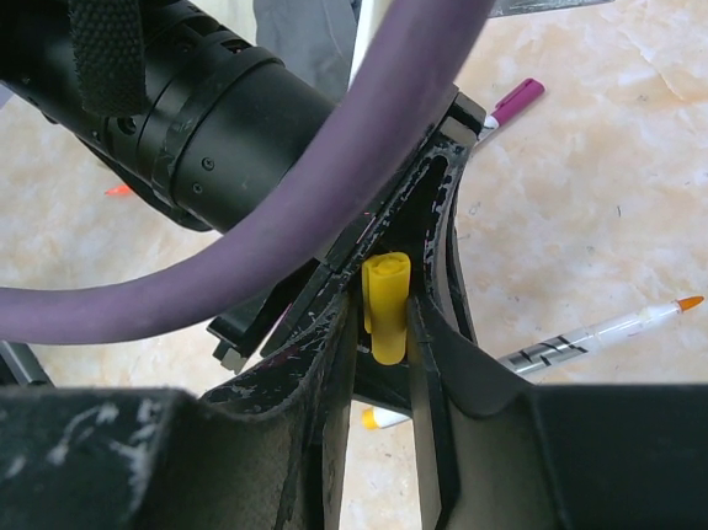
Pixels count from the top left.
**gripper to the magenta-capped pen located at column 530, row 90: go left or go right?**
Hmm, right.

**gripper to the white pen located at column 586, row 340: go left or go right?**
Hmm, right.

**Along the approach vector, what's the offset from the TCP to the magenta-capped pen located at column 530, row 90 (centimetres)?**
Estimated 21.5 cm.

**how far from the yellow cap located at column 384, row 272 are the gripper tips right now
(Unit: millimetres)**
roughly 22 mm

